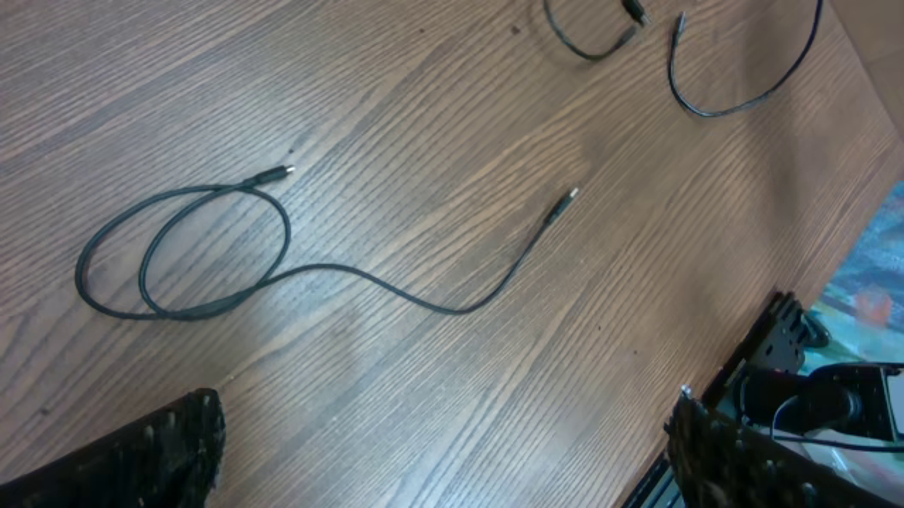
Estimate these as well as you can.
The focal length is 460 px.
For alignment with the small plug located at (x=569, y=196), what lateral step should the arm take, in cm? 12.2 centimetres to the right
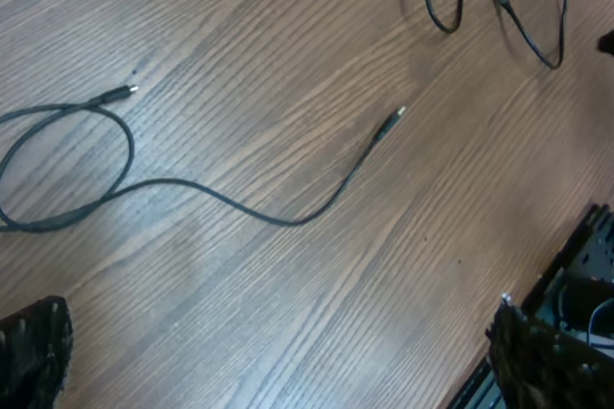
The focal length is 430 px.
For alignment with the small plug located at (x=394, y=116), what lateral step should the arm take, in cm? 11.8 centimetres to the right
